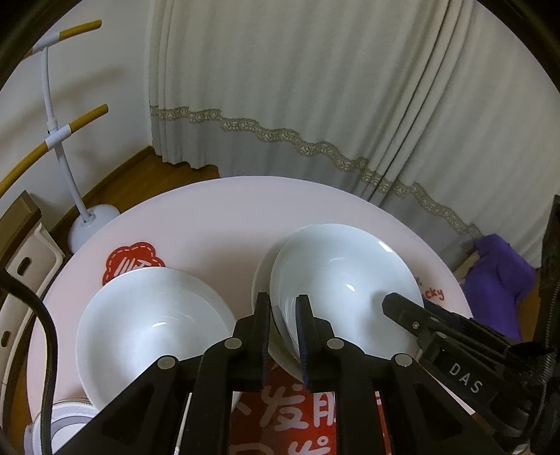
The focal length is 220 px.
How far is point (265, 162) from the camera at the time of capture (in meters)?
1.021

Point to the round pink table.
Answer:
[208,216]

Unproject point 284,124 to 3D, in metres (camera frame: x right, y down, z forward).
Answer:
(0.017, -0.413, 0.859)

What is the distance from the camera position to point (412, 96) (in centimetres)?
56.5

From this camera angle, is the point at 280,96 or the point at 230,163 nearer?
the point at 280,96

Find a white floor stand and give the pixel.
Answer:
(65, 166)

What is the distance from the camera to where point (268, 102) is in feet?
2.677

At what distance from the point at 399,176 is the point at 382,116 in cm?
24.0

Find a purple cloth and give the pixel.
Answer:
(501, 280)

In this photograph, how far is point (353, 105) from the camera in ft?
2.254

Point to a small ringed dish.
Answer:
[70,423]

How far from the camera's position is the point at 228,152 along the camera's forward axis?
3.487ft

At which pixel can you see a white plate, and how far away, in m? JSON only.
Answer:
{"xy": [346, 277], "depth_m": 0.172}

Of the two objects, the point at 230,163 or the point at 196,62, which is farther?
the point at 230,163

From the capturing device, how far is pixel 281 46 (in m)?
0.630

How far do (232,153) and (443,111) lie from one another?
3.013 feet

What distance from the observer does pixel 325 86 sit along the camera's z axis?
0.681 metres

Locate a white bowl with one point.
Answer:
[151,327]

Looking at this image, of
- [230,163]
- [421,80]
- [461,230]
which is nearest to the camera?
[421,80]

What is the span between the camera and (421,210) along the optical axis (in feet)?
2.515

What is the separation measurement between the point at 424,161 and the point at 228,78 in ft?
2.696

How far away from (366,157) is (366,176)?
8.1 cm

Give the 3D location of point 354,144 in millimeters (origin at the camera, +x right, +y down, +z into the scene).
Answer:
(271, -308, 780)
